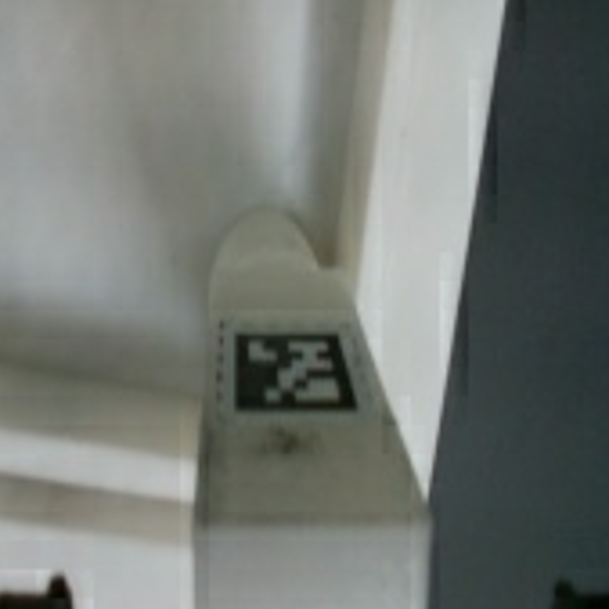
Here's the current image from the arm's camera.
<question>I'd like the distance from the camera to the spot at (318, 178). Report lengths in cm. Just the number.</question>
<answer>15.8</answer>
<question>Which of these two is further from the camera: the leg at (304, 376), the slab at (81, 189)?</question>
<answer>slab</answer>
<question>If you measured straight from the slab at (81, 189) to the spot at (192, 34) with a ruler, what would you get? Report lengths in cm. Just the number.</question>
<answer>3.7</answer>
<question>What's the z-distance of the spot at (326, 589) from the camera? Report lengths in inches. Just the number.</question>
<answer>2.8</answer>
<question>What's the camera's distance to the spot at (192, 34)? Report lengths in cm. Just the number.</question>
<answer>14.9</answer>
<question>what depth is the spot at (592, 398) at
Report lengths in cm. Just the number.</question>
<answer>19.2</answer>
